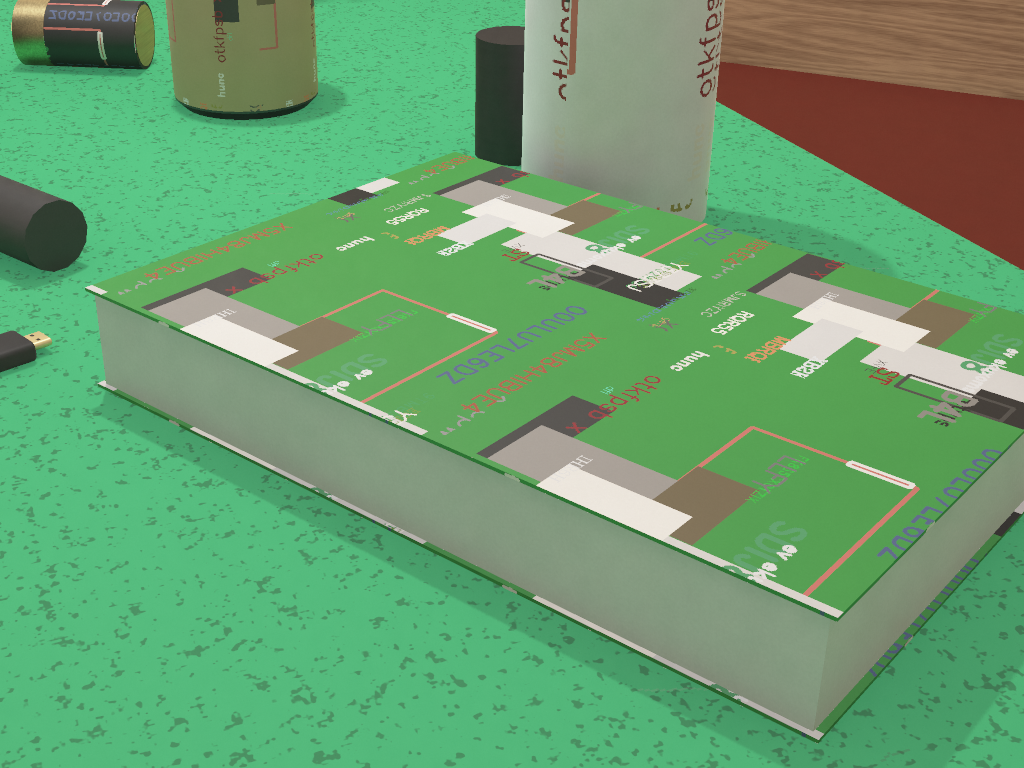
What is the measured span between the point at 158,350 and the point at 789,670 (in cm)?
19.6

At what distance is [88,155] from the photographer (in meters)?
0.589

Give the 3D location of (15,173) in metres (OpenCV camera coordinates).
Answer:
(-0.200, -0.085, 0.568)

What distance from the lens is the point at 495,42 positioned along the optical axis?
56.7cm

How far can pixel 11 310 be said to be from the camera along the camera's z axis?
1.492 ft

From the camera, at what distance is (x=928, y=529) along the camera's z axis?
29.8cm

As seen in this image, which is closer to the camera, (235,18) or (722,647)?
(722,647)

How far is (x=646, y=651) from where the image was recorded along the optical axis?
1.005 feet

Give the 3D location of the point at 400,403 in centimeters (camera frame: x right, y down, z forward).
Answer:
(-2.7, 0.5, 34.0)

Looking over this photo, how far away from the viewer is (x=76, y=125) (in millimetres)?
624

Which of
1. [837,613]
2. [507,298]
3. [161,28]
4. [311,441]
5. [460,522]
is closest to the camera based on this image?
[837,613]

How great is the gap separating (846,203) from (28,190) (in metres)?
0.306

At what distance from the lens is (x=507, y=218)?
44.9 cm

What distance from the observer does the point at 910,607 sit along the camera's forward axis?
312 mm

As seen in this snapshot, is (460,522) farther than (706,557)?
Yes

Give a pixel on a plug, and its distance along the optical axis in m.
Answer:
[20,348], 0.418 m

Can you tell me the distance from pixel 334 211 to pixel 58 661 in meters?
0.193

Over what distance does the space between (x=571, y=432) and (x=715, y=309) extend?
8.2 centimetres
